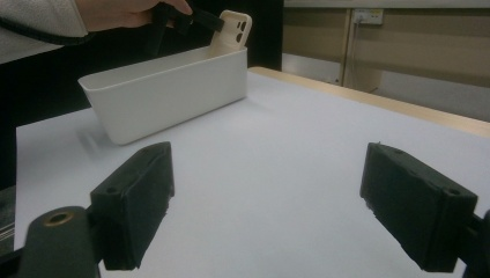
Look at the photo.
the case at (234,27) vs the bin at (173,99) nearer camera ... bin
